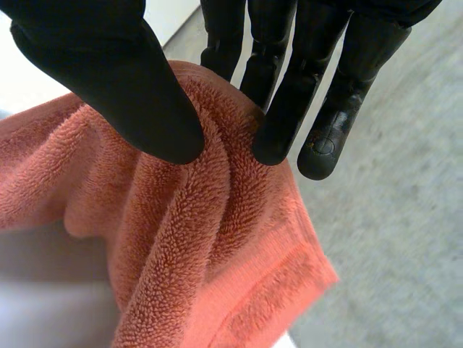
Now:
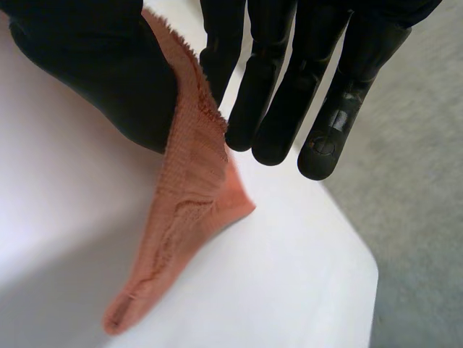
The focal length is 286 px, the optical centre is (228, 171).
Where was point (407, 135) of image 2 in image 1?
[416, 330]
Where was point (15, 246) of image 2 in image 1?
out of view
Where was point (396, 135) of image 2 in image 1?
[403, 328]
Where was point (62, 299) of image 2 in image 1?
out of view
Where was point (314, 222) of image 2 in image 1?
out of view
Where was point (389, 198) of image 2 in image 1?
out of view
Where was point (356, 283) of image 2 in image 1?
out of view
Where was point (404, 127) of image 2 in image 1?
[410, 319]
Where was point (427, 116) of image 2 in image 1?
[435, 311]
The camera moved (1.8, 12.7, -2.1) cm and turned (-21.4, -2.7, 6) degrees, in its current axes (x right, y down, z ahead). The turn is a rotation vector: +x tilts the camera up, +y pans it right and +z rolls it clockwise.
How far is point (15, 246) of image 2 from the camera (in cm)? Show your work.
In image 1: out of view, so can't triangulate
Depth by eye: about 24.8 cm
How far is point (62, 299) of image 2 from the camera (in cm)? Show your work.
In image 1: out of view, so can't triangulate
Depth by eye: about 25.2 cm
